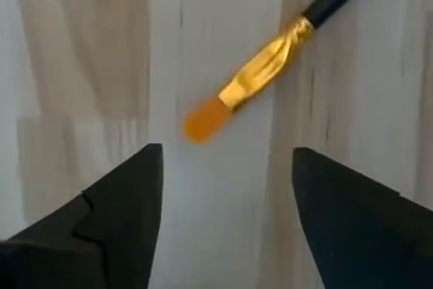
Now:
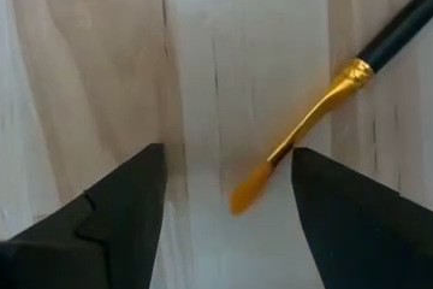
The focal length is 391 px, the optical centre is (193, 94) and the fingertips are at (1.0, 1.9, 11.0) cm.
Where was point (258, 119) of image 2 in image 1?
[213, 55]
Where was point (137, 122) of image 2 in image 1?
[111, 48]
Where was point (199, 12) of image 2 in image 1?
out of view
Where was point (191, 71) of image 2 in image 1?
[160, 9]
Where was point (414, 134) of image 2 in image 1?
[345, 84]
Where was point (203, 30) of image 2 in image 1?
out of view
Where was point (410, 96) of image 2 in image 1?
[345, 51]
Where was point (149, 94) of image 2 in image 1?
[123, 25]
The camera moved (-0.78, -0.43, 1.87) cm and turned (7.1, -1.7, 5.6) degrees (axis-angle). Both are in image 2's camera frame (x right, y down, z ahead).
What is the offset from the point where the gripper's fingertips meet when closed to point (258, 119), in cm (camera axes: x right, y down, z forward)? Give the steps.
In image 1: (213, 55)
Lens distortion: small
Corrected for the turn = (213, 55) rotated by (-7.1, 1.7, -5.6) degrees = (223, 101)
Parallax in x = 223 − 258 = -35 px
Pixels from centre = 223 − 193 = 30 px
Depth = (focal length × move right − pixels from centre × move ahead) ÷ parallax = (391 × (-0.78) − 30 × 1.87) ÷ (-35) = (-304.98 − 56.1) ÷ (-35) = -361.08 ÷ (-35) = 10.3 cm
Right of the camera = (x − centre x) × depth ÷ focal length = (258 − 193) × 10.3 ÷ 391 = 1.7 cm
Down from the camera = (y − centre y) × depth ÷ focal length = (119 − 94) × 10.3 ÷ 391 = 0.7 cm
Offset = (right, down, depth) − fingertips = (1.7, 0.7, 10.3) − (1.0, 1.9, 11.0) = (0.7, -1.2, -0.7) cm
Between the fingers? maybe
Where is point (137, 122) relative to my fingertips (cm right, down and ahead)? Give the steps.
In image 1: (111, 48)
Lens distortion: small
Corrected for the turn = (111, 48) rotated by (-7.1, 1.7, -5.6) degrees = (122, 104)
Parallax in y = 104 − 122 = -18 px
Pixels from centre = 104 − 94 = 10 px
Depth = (focal length × move down − pixels from centre × move ahead) ÷ parallax = (391 × (-0.43) − 10 × 1.87) ÷ (-18) = (-168.13 − 18.7) ÷ (-18) = -186.83 ÷ (-18) = 10.4 cm
Right of the camera = (x − centre x) × depth ÷ focal length = (137 − 193) × 10.4 ÷ 391 = -1.5 cm
Down from the camera = (y − centre y) × depth ÷ focal length = (122 − 94) × 10.4 ÷ 391 = 0.7 cm
Offset = (right, down, depth) − fingertips = (-1.5, 0.7, 10.4) − (1.0, 1.9, 11.0) = (-2.5, -1.2, -0.6) cm
Between the fingers? maybe
